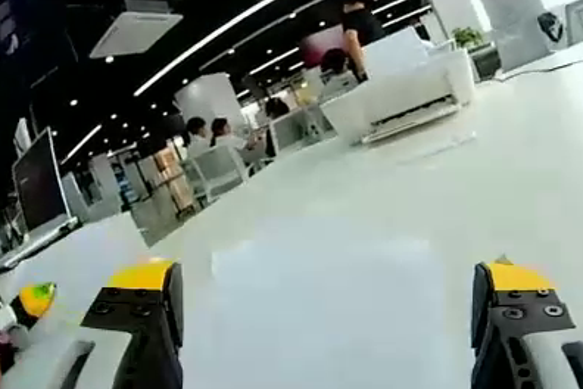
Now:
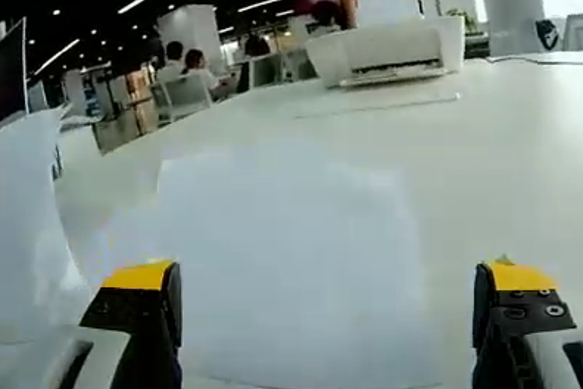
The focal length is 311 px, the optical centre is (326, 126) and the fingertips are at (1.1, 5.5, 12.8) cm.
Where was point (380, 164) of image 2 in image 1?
[412, 223]
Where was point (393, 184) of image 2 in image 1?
[423, 248]
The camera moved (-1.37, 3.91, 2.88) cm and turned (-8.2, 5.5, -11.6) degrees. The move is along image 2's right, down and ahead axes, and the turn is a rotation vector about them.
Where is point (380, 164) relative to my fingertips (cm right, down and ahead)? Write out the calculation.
In image 1: (412, 223)
Lens distortion: too large to triangulate
Depth by eye ~ 28.9 cm
Right of the camera = (x - centre x) * depth / focal length = (380 - 326) * 28.9 / 311 = 5.0 cm
Down from the camera = (y - centre y) * depth / focal length = (164 - 126) * 28.9 / 311 = 3.5 cm
From the fingertips = (right, down, depth) - fingertips = (5.0, 3.5, 28.9) - (1.1, 5.5, 12.8) = (3.9, -2.0, 16.1) cm
If I closed now, would that point be between the fingertips? no
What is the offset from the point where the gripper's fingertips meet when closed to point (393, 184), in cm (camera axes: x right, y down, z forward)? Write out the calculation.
In image 1: (423, 248)
Lens distortion: too large to triangulate
Depth by eye ~ 24.2 cm
Right of the camera ~ 5.4 cm
Down from the camera ~ 4.7 cm
From the fingertips = (right, down, depth) - fingertips = (5.4, 4.7, 24.2) - (1.1, 5.5, 12.8) = (4.3, -0.8, 11.4) cm
If I closed now, would that point be between the fingertips? no
